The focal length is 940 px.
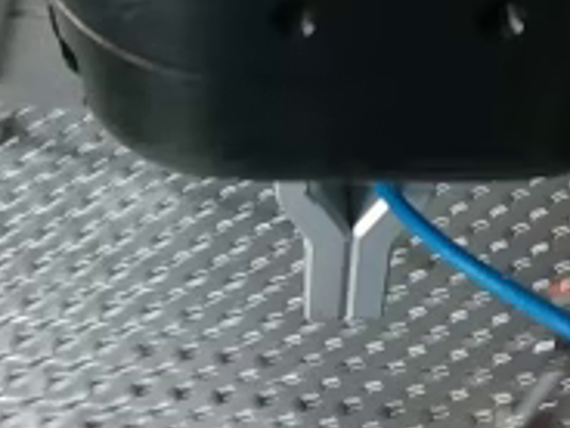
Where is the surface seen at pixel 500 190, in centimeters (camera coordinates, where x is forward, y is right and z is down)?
(49.2, 11.2, -1.2)

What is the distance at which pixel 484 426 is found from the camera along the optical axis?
435 mm

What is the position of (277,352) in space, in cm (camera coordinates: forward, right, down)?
(45.5, -0.4, 6.7)

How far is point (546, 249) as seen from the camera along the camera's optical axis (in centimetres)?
47.4

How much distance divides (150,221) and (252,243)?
55 millimetres

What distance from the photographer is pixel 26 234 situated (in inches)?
19.25

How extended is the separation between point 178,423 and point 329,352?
0.262ft

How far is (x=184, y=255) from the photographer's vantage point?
1.575ft

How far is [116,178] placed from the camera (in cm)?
50.2

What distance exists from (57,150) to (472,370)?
24.7 cm

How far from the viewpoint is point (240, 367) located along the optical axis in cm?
45.2

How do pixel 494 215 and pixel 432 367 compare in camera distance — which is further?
pixel 494 215

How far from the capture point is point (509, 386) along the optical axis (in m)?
0.44

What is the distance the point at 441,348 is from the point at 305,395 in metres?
0.07

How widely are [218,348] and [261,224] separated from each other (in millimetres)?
70

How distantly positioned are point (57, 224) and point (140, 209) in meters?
0.04

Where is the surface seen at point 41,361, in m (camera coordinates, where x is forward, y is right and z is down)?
(0.457, -0.119, 0.072)

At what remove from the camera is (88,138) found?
0.52 metres

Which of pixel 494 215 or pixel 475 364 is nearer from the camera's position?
pixel 475 364

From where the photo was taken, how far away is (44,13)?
0.55 m

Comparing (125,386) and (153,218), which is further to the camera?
(153,218)
